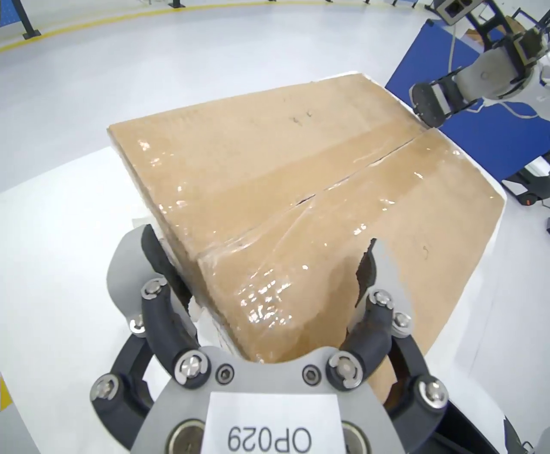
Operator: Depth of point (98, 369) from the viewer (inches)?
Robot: 24.5 inches
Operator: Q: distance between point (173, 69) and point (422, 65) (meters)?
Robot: 1.613 meters
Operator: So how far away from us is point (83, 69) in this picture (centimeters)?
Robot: 131.6 centimeters
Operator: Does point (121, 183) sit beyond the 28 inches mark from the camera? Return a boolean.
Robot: true
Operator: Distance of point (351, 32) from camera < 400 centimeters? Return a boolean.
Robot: true
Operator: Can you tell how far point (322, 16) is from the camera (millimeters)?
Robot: 2707 millimeters
